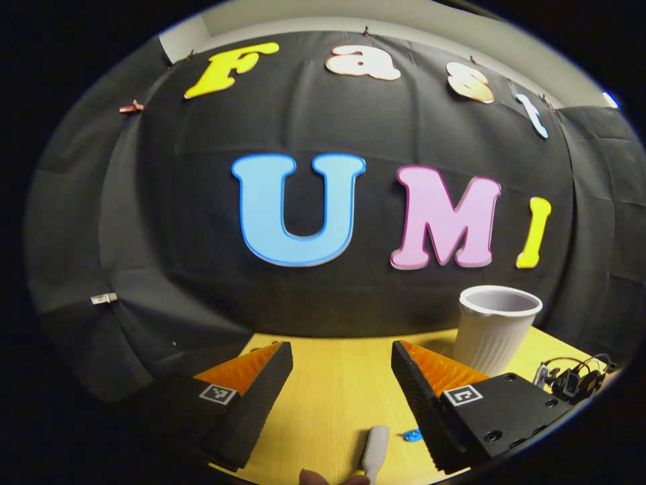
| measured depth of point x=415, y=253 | 52.9 cm |
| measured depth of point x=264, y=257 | 52.7 cm |
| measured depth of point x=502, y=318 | 29.5 cm |
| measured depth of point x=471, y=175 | 47.4 cm |
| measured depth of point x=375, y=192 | 49.6 cm |
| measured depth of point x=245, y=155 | 46.5 cm |
